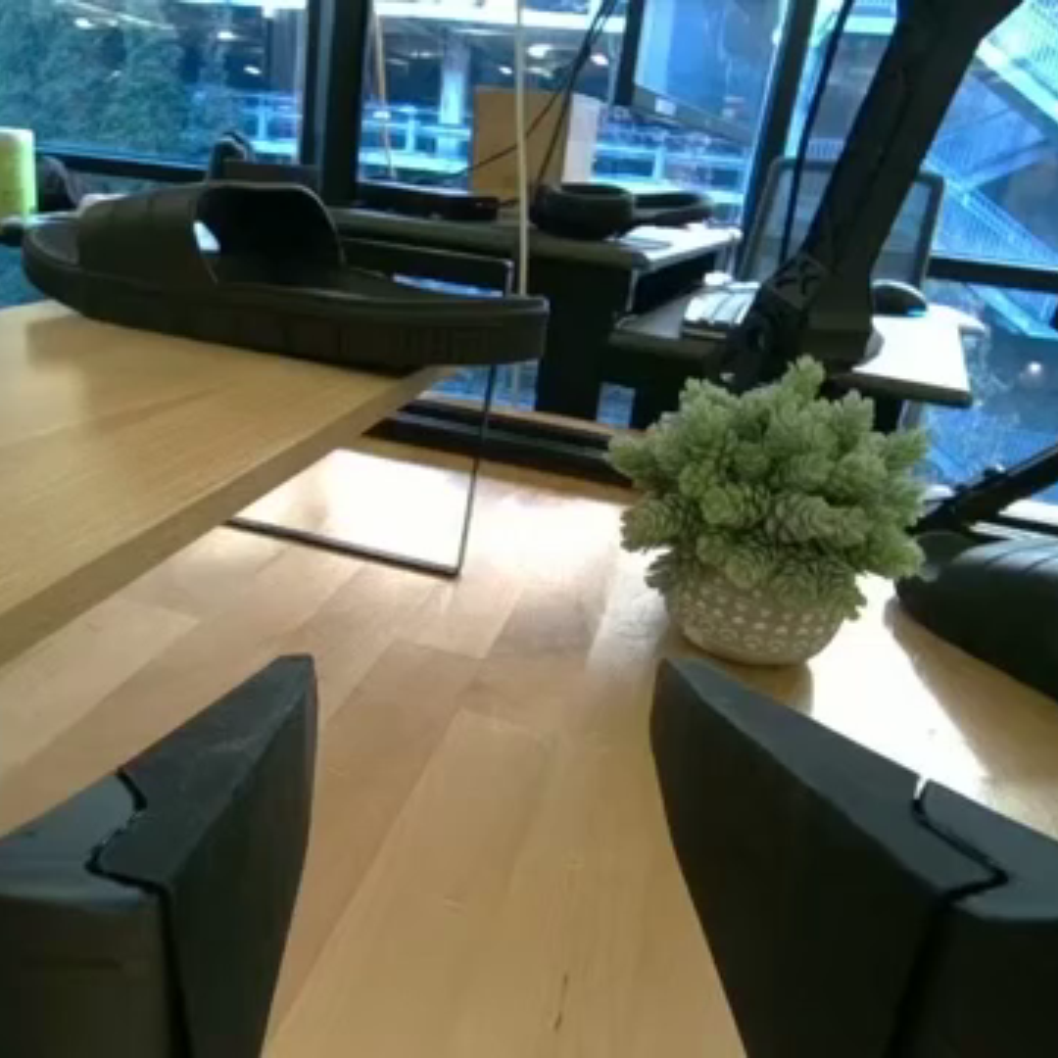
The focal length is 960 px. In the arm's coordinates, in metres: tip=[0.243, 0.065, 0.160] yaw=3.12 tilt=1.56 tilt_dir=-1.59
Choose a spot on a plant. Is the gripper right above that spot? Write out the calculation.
Plant: pixel (780, 504)
Going straight down, the gripper lands: below the picture
Gap right in the picture ≈ 0.168 m
Gap up in the picture ≈ 0.319 m
Picture right, in the arm's axes = (cos(yaw), sin(yaw)) = (cos(3.12), sin(3.12)) = (-1.000, 0.022)
Picture up, in the arm's axes = (-sin(yaw), cos(yaw)) = (-0.022, -1.000)
Move = gap right · picture right + gap up · picture up = 0.168 · (-1.000, 0.022) + 0.319 · (-0.022, -1.000) = (-0.175, -0.315) m
New position = tip + move = (0.243, 0.065) + (-0.175, -0.315) = (0.068, -0.250) m
Length of the move = √((-0.175)² + (-0.315)²) = 0.360 m
Lined up (within 0.02 m)? 0.360 ≥ 0.02, so no
